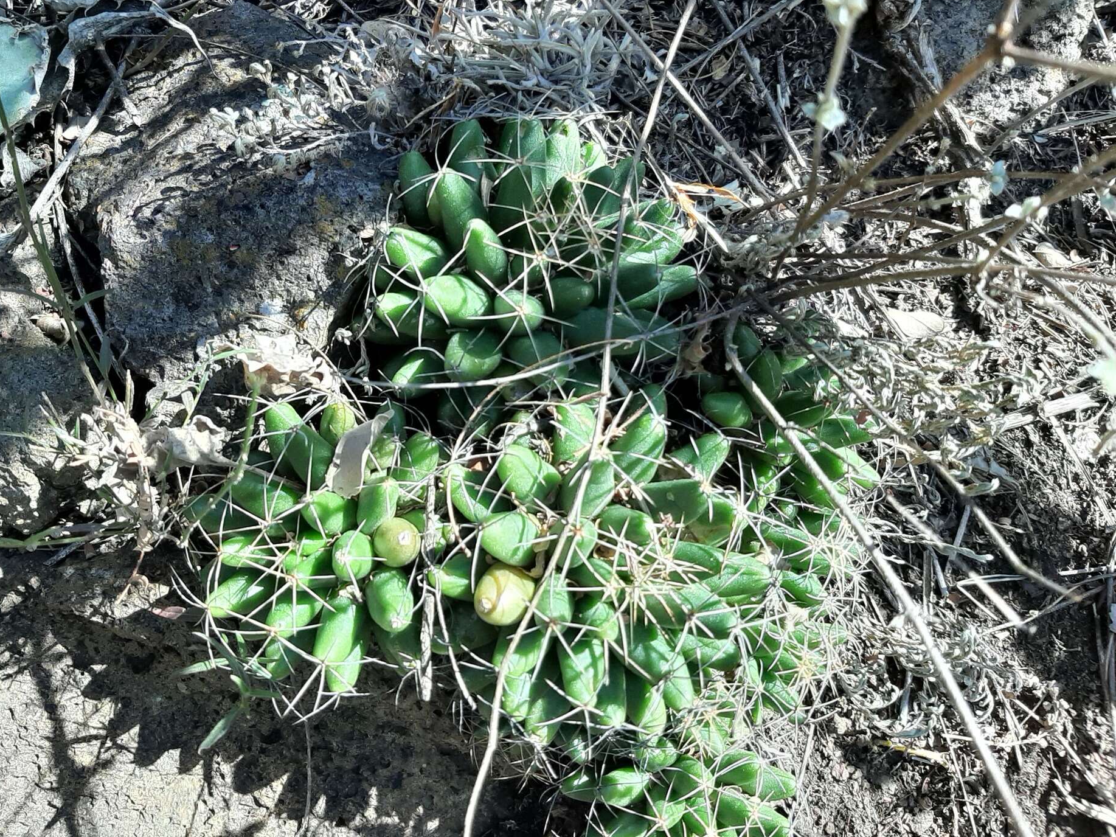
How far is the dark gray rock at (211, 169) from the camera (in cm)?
26.7
